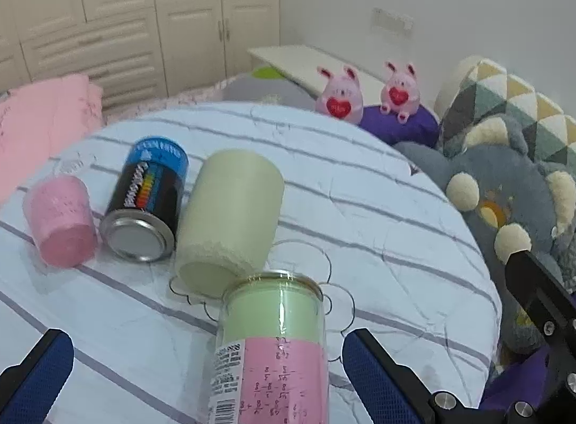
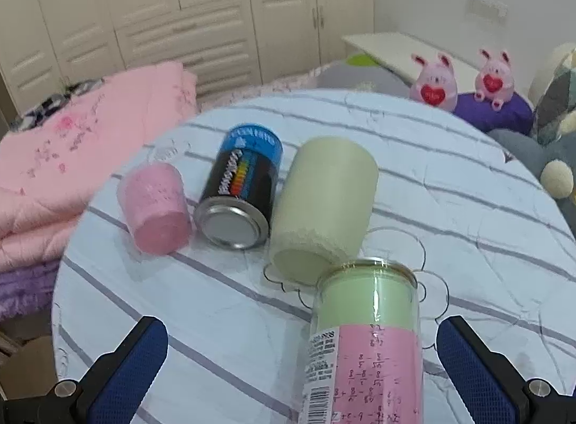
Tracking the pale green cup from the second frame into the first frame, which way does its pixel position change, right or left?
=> left
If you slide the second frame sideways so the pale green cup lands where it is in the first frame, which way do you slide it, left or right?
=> left
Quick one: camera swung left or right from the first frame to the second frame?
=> left
